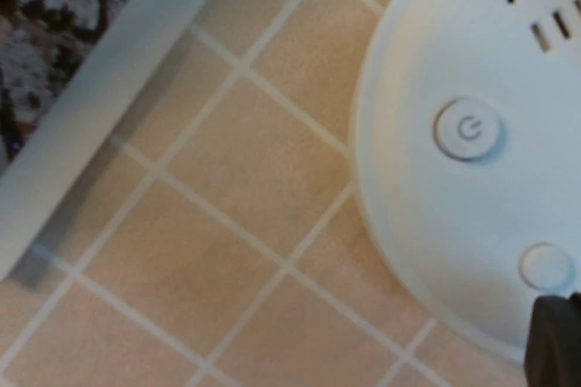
[request] For a two-finger grasp, how wide is the power-symbol button seen at (468, 129)?
[reply] 1.6 centimeters
[request] How far apart, point to point, are the power-symbol button seen at (468, 129) and the plain round button seen at (546, 265)?
[a] 1.3 centimeters
[b] 2.7 centimeters
[c] 4.0 centimeters
[d] 1.9 centimeters
[reply] c
[request] depth of the plain round button seen at (546, 265)
[a] 6.6 centimeters
[b] 13.4 centimeters
[reply] b
